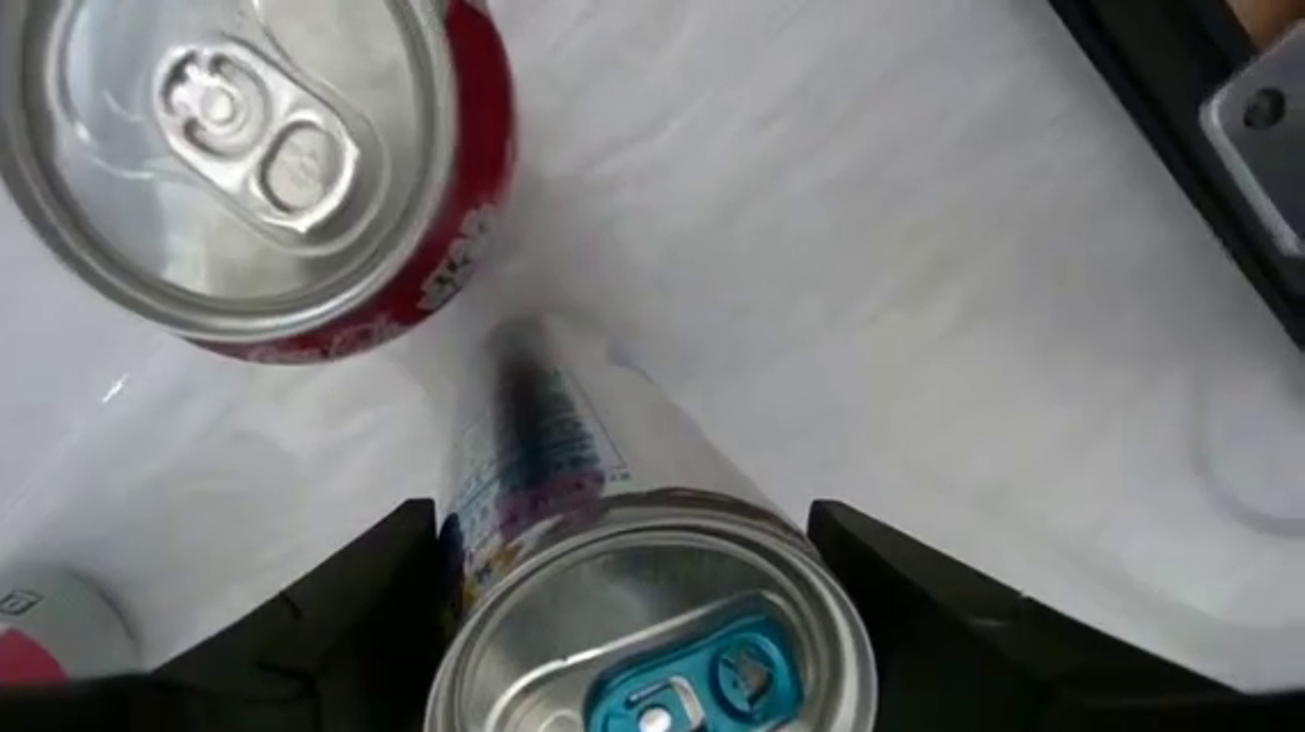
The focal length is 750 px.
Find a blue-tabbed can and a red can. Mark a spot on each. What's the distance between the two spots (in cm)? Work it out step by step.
Blue-tabbed can: at (646, 671), depth ≈ 8.1 cm
Red can: at (250, 158), depth ≈ 8.3 cm
Gap in the image plane ≈ 7.2 cm
Depth gap = 8.3 - 8.1 = 0.2 cm
Total distance = √(gap in the image plane² + depth gap²) = √(7.2² + 0.2²) = 7.2 cm
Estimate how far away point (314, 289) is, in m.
0.089
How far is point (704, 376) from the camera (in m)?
0.212
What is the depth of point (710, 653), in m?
0.081
